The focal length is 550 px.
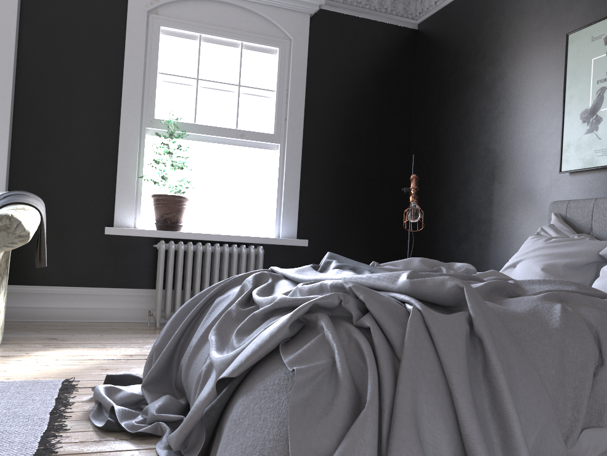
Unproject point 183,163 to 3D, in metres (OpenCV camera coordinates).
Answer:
(-1.20, -0.64, 5.48)

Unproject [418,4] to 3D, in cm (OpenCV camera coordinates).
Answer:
(132, -257, 636)

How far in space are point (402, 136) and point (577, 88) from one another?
2449mm

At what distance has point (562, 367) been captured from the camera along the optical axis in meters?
1.84

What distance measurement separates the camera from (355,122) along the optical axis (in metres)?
6.19

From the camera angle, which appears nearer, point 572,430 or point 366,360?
point 366,360

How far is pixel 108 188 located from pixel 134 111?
78cm

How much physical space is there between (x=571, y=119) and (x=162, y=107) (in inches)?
144

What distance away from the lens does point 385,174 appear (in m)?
6.31

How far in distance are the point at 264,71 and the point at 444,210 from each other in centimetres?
237

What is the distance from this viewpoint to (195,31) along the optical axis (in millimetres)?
5493

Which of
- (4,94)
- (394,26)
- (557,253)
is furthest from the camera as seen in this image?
(394,26)

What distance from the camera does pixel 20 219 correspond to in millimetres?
3518

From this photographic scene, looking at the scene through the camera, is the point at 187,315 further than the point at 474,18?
No

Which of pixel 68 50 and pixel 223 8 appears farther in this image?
pixel 223 8

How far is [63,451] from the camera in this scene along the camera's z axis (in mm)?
2083

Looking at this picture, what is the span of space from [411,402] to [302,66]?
193 inches

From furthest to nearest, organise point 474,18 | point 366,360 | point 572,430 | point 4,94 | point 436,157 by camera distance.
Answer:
point 436,157, point 474,18, point 4,94, point 572,430, point 366,360

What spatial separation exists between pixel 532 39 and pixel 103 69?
3922 mm

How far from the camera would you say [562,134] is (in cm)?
421

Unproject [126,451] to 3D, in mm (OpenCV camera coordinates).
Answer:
(-696, 878, 2131)

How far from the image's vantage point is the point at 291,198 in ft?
19.0

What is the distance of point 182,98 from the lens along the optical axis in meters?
5.46
